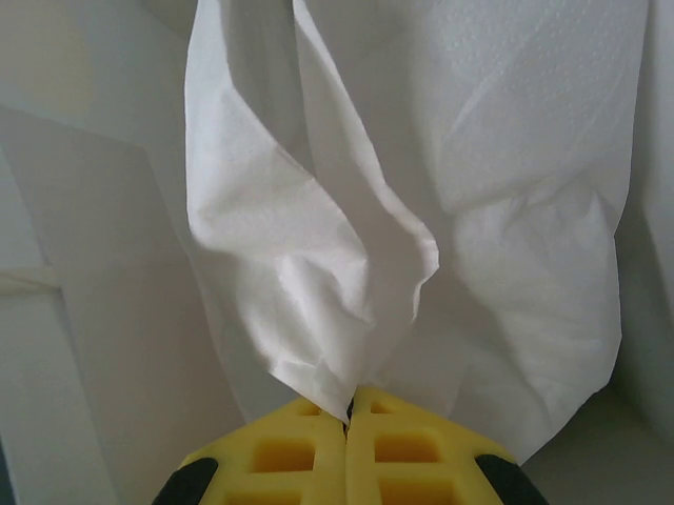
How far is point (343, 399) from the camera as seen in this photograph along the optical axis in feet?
0.27

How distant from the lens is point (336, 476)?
6.2 cm

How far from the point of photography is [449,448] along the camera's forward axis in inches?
2.60

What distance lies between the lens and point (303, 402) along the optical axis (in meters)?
0.08

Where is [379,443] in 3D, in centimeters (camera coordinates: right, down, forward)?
(0.7, 3.4, 7.2)

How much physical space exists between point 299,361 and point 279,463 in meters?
0.02

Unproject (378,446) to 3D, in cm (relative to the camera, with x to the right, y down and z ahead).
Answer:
(0.7, 3.4, 7.2)

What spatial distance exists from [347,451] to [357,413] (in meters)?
0.01

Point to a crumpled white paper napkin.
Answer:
(316, 263)

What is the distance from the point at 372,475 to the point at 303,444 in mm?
16

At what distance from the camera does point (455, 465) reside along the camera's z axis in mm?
62

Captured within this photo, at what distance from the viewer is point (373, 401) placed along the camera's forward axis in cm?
8.2

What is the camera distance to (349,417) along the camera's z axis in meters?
0.08

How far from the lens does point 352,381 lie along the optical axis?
8.4 cm
